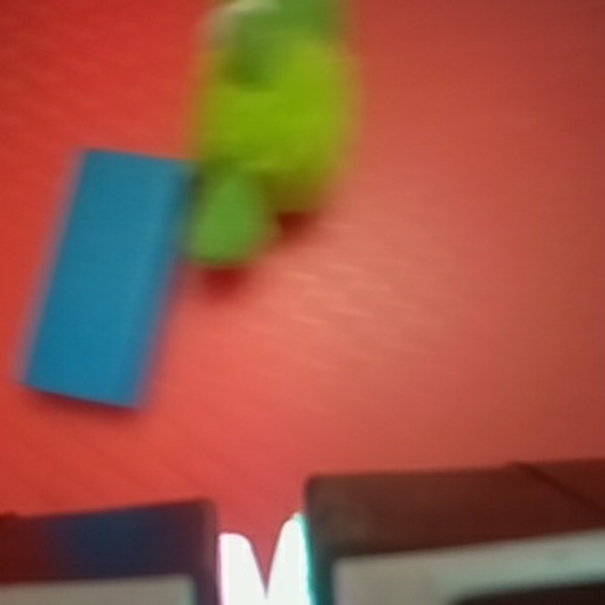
Question: Say right or left: which way should the red tray near [549, 266] move to be centred horizontally in this photo?
Answer: left

Question: From the camera's view, does the red tray near [549, 266] sit to the right or to the left of the blue block near [119, 243]?
Answer: right

Question: Is the blue block near [119, 243] under 10 millimeters wide?
Answer: nope

